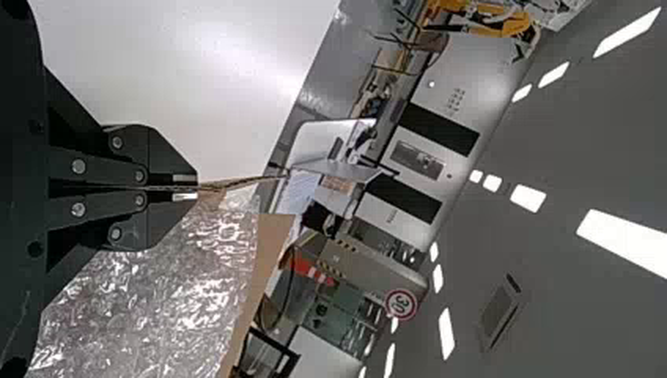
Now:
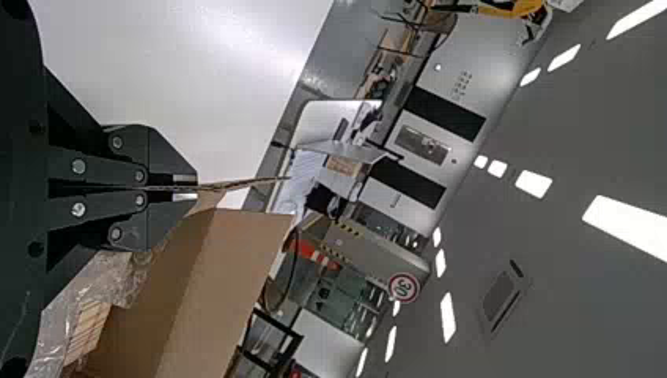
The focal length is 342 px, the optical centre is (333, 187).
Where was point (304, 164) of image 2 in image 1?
[299, 183]
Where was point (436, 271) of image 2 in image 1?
[434, 287]
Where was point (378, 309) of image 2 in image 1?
[376, 326]
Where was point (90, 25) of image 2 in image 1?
[102, 72]
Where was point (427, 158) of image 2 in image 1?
[422, 173]
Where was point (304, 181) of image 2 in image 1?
[300, 200]
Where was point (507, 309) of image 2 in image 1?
[505, 325]
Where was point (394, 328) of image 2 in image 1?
[392, 345]
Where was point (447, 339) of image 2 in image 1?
[446, 356]
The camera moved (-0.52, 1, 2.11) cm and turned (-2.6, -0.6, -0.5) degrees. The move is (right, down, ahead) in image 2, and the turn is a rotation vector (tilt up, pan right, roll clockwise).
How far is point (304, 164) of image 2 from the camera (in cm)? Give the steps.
Same point in image 1: (299, 183)
Lens distortion: small
With the camera's turn undone = (299, 183) rotated by (2.6, 0.6, 0.5) degrees = (303, 167)
Parallax in y = 167 − 164 = 3 px, too small to triangulate
Estimated depth ≈ 115.8 cm
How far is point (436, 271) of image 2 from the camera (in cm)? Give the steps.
Same point in image 1: (434, 287)
Lens distortion: small
With the camera's turn undone = (434, 287) rotated by (2.6, 0.6, 0.5) degrees = (436, 272)
Parallax in y = 272 − 271 = 1 px, too small to triangulate
Estimated depth ≈ 755.5 cm
